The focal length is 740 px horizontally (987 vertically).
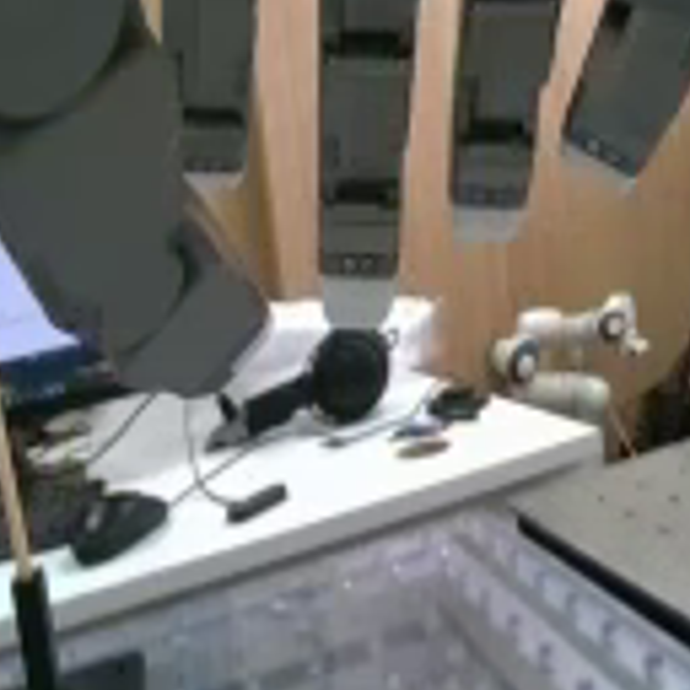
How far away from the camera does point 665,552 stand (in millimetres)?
311

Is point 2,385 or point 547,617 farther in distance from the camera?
point 2,385

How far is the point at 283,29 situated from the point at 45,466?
183.7 centimetres

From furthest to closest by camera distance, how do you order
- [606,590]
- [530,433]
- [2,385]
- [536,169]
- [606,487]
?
[536,169] > [2,385] > [530,433] > [606,487] > [606,590]

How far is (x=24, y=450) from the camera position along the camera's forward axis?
3.409 ft

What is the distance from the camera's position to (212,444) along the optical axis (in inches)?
40.52

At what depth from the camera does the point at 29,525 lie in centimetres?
78.8

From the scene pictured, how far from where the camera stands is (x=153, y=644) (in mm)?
330

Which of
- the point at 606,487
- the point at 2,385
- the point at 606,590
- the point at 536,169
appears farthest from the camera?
the point at 536,169

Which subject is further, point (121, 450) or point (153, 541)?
point (121, 450)

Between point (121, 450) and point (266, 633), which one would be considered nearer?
point (266, 633)

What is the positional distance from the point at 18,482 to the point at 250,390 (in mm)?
330

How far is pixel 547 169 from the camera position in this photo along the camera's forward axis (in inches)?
117.11

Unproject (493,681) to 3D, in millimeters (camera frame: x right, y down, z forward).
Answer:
(50, 85, 250)

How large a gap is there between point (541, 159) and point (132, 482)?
2.391 meters

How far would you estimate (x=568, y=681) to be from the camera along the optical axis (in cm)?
24.1

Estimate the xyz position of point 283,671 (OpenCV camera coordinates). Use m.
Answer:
(-0.024, 0.094, 0.285)

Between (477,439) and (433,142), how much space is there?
2.022 m

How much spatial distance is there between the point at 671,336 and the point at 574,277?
1.611 feet

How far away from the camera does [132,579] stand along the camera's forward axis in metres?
0.637

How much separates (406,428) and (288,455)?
5.77 inches

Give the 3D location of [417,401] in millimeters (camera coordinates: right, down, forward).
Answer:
(99, 58, 1015)

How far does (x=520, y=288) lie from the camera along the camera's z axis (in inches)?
116.00
